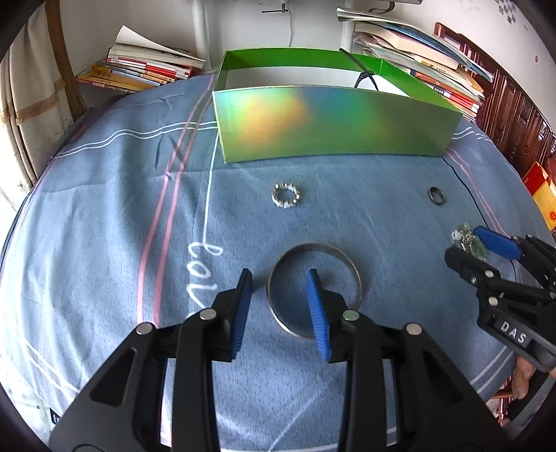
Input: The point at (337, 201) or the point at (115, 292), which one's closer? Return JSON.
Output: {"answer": "point at (115, 292)"}
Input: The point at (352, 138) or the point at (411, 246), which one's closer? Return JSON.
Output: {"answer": "point at (411, 246)"}
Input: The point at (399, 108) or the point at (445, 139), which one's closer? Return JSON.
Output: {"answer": "point at (399, 108)"}
